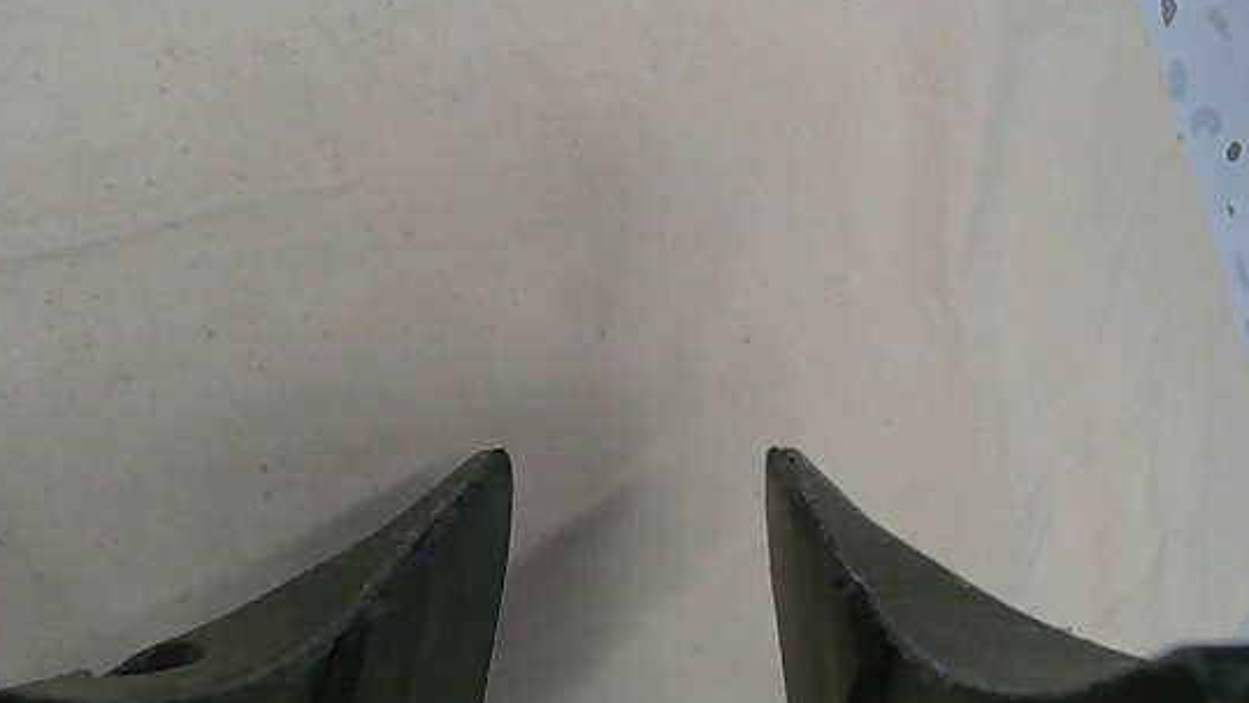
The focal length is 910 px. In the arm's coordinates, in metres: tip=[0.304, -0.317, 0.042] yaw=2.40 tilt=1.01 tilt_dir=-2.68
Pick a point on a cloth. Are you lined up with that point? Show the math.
Cloth: at (514, 100)
Going straight down, the gripper lands at: (571, 451)
Offset right in the picture ≈ -0.013 m
Offset up in the picture ≈ 0.065 m
Picture right, in the arm's axes = (cos(yaw), sin(yaw)) = (cos(2.40), sin(2.40)) = (-0.737, 0.675)
Picture up, in the arm's axes = (-sin(yaw), cos(yaw)) = (-0.675, -0.737)
Move = offset right · picture right + offset up · picture up = -0.013 · (-0.737, 0.675) + 0.065 · (-0.675, -0.737) = (-0.034, -0.057) m
Goal = tip + move = (0.304, -0.317) + (-0.034, -0.057) = (0.270, -0.374) m
Distance to move = √((-0.034)² + (-0.057)²) = 0.066 m
Lined up (within 0.02 m)? 0.066 ≥ 0.02, so no
